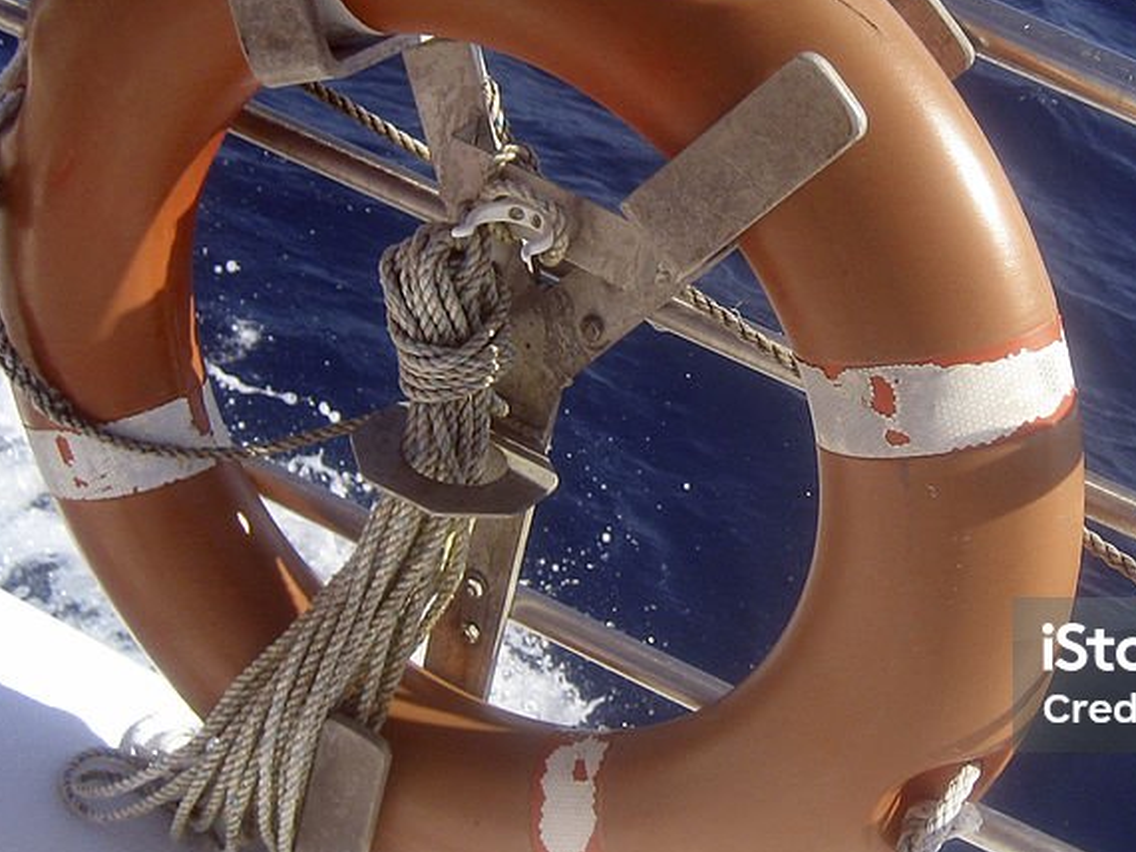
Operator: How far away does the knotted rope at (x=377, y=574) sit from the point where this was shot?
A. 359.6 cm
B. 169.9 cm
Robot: B.
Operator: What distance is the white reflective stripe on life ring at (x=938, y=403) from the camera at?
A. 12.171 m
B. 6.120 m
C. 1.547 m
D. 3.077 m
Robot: C.
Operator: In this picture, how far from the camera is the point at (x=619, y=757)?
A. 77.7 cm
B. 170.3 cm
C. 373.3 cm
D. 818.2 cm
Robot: B.
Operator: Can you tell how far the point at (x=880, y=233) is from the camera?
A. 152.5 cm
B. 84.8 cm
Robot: A.
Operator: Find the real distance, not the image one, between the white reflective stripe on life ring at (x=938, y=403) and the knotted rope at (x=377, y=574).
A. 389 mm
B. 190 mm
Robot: A.
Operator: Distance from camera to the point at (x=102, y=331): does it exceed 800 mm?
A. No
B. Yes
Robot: B.
